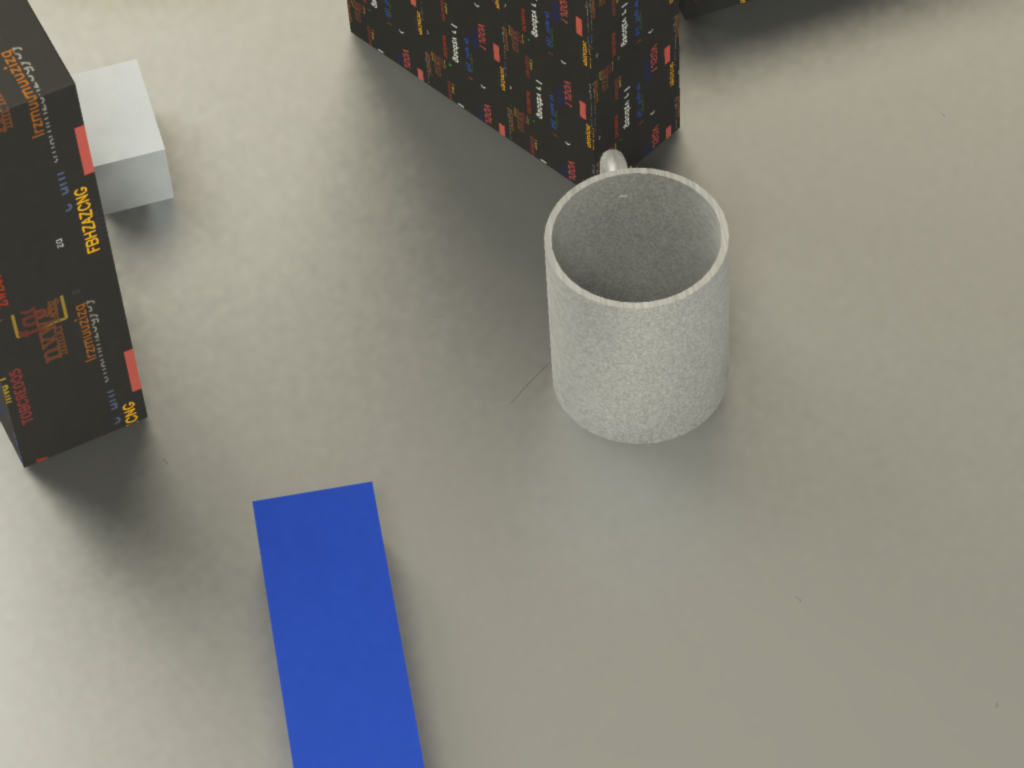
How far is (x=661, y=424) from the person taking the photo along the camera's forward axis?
144.2 centimetres

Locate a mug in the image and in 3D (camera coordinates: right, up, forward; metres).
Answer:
(642, 345), at (0.054, 0.016, 1.398)

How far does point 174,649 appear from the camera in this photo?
1.397 meters

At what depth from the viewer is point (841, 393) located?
1.463m

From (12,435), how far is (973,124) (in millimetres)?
463

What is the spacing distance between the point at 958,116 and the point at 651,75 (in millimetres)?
151

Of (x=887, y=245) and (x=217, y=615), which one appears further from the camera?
(x=887, y=245)

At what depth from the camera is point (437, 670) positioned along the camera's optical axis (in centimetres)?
138.5

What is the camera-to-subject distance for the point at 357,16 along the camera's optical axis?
5.235 ft

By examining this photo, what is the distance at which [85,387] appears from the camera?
56.63 inches

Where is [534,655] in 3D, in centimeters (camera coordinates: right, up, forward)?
(0.9, -11.2, 138.7)

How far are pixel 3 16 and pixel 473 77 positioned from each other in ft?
0.945

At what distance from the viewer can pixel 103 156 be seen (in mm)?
1524

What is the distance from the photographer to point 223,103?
158.6 centimetres

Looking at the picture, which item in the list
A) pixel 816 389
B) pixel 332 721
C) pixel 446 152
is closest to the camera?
pixel 332 721

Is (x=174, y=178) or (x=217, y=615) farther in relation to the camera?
(x=174, y=178)

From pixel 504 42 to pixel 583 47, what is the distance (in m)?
0.058

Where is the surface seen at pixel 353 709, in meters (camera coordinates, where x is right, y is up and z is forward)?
(-0.063, -0.128, 1.330)
